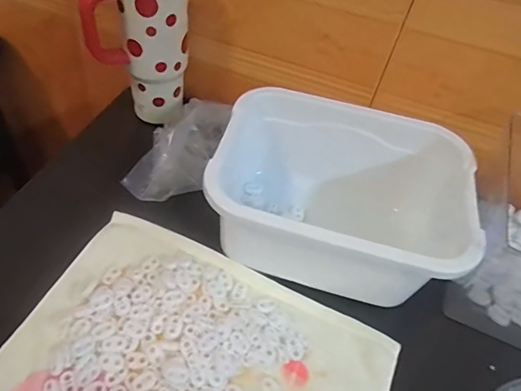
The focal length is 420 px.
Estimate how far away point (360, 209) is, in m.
0.40
